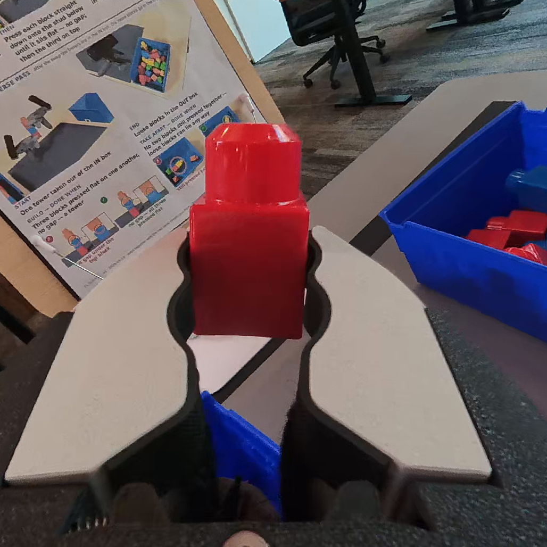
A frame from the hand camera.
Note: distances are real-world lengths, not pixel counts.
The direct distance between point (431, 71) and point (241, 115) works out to 103.6 inches.
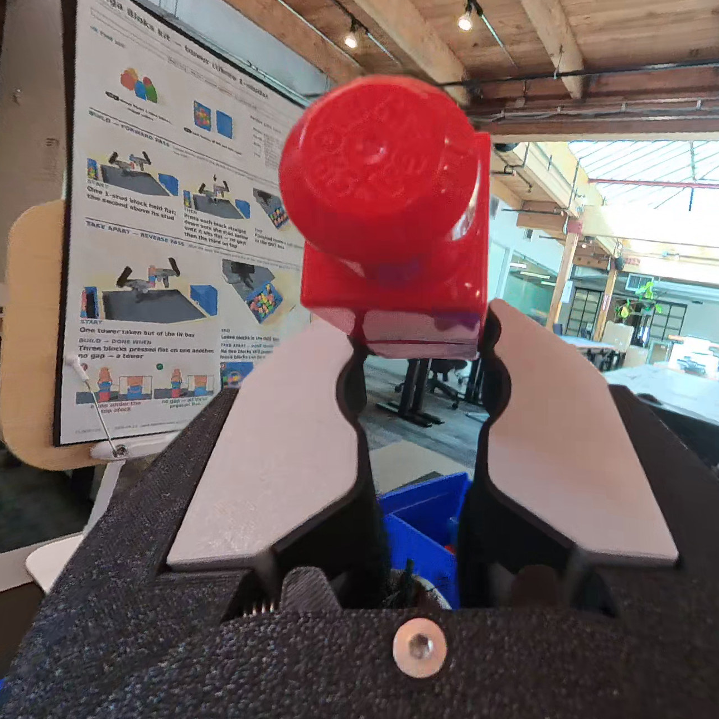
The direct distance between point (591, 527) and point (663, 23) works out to 177.6 inches.
